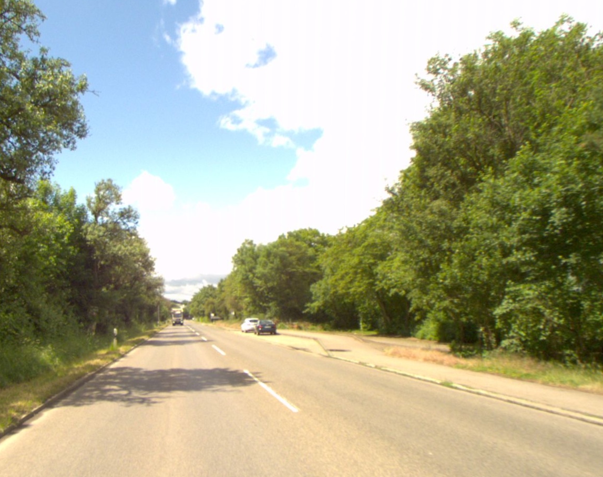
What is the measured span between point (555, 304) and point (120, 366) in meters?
13.4

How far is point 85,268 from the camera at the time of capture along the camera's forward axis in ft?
94.8

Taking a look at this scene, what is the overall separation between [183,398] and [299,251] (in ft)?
183

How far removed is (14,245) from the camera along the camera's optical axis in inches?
494

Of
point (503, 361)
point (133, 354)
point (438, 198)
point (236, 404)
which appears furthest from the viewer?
point (438, 198)

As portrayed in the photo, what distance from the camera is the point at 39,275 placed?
65.8ft

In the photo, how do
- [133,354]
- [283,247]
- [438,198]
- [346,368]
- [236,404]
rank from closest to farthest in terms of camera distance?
1. [236,404]
2. [346,368]
3. [133,354]
4. [438,198]
5. [283,247]

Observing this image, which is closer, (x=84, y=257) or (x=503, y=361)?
(x=503, y=361)

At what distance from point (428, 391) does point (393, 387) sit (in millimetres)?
883

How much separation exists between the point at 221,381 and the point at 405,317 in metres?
34.1

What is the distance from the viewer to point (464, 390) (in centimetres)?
1140

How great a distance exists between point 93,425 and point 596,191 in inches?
415

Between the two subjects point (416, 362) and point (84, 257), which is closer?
point (416, 362)

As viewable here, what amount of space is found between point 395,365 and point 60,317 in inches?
619

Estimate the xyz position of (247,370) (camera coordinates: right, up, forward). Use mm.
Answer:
(-1572, -3767, 13510)

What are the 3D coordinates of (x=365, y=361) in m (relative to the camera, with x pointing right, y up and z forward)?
(2.12, -4.37, 17.51)

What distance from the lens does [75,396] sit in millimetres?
9136

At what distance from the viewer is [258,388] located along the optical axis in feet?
33.9

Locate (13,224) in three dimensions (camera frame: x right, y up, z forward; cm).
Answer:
(-777, 52, 1181)

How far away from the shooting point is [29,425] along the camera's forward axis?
6.44 meters

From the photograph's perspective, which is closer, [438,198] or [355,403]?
[355,403]

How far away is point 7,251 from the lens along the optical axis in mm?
11568

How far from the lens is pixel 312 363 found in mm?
16910
